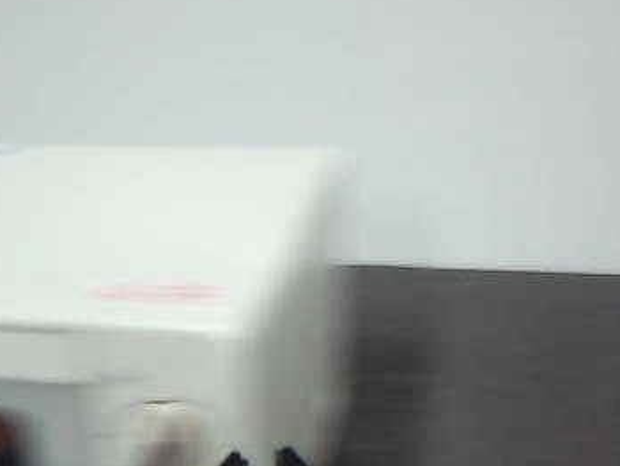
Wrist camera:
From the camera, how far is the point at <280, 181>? Depth: 42.3 cm.
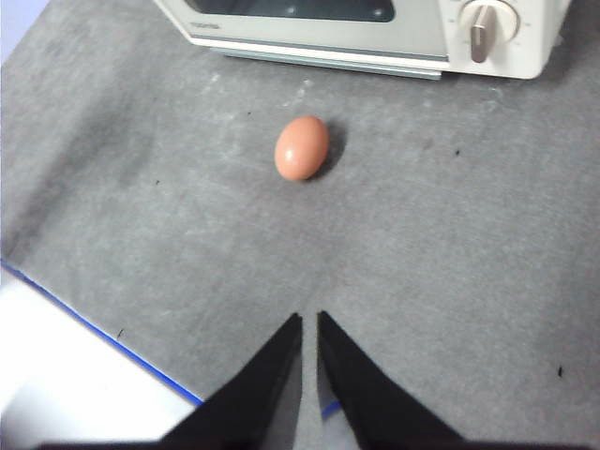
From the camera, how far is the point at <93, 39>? Depth: 63.0 cm.
